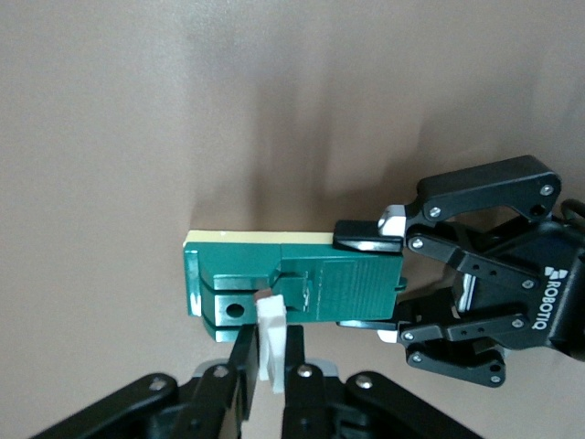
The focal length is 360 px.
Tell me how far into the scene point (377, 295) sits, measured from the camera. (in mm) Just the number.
200
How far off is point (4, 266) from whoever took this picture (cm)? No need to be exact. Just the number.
21
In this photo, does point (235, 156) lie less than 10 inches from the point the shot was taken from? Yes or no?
Yes.
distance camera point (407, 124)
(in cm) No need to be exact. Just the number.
19
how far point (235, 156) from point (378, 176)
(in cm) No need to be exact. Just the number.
8
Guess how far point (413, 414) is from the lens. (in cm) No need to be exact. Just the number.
9
